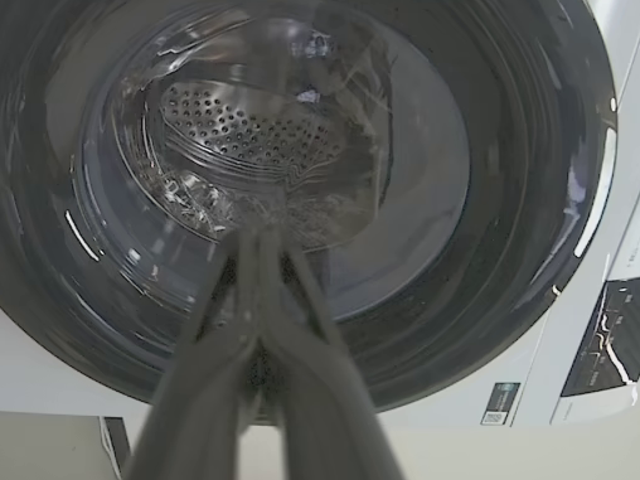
- Depth reading at pixel x=316, y=29?
- Depth: 45.0 cm.
- If I'm looking through this camera, how far away is pixel x=17, y=475?
- About 115.2 cm from the camera.
- What's the distance to pixel x=415, y=309 from the camera position?
- Approximately 56.8 cm.
- How much distance separates the camera from pixel x=449, y=242?
- About 53.5 cm.
